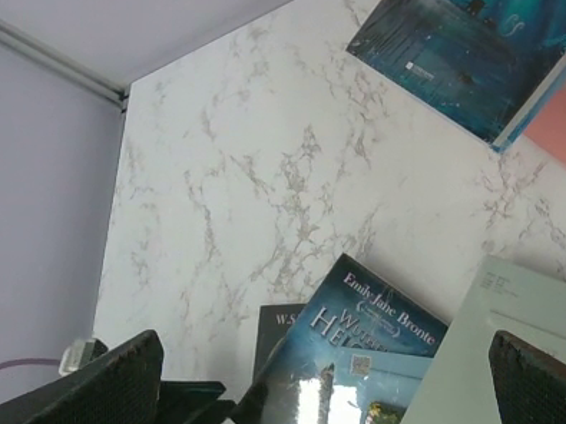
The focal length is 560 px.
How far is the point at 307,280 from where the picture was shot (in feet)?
2.19

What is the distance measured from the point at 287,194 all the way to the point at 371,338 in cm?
25.7

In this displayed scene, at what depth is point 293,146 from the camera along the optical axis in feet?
2.47

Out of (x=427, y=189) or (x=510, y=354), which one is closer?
(x=510, y=354)

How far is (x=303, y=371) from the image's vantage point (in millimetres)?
567

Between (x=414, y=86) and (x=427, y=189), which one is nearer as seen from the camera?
(x=414, y=86)

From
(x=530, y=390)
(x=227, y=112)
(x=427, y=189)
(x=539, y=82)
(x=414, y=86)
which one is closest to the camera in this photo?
(x=530, y=390)

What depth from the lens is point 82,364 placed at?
585mm

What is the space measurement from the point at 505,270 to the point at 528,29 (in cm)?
22.7

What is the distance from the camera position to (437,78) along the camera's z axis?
1.178ft

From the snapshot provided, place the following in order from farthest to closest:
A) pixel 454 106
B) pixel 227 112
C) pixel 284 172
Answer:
pixel 227 112, pixel 284 172, pixel 454 106

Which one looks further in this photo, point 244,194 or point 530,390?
point 244,194

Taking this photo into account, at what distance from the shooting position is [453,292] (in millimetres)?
539

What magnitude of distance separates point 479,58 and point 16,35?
2.926ft

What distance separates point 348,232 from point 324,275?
0.189ft

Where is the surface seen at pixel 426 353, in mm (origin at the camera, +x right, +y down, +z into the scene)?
(135, 132, 507)

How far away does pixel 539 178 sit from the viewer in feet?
1.70

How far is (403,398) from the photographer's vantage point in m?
0.49

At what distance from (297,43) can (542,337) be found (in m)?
0.54

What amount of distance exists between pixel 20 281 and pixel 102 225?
0.19 meters

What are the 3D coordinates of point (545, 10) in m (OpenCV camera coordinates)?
(0.154, -0.118, 0.325)

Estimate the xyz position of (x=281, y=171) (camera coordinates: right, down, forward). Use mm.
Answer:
(0, -53, 753)

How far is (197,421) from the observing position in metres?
0.61
